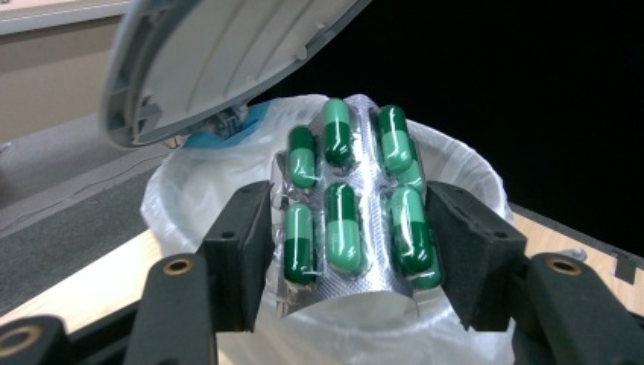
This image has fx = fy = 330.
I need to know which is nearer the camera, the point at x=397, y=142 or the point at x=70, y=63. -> point at x=397, y=142
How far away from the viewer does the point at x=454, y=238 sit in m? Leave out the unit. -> 0.08
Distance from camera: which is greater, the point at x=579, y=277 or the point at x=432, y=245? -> point at x=432, y=245
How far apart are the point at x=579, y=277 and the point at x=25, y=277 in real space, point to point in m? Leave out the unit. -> 1.58
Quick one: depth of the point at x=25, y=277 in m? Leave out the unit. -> 1.15
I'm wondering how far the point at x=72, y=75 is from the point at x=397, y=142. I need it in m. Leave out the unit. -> 1.57
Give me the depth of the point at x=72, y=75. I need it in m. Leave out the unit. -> 1.26
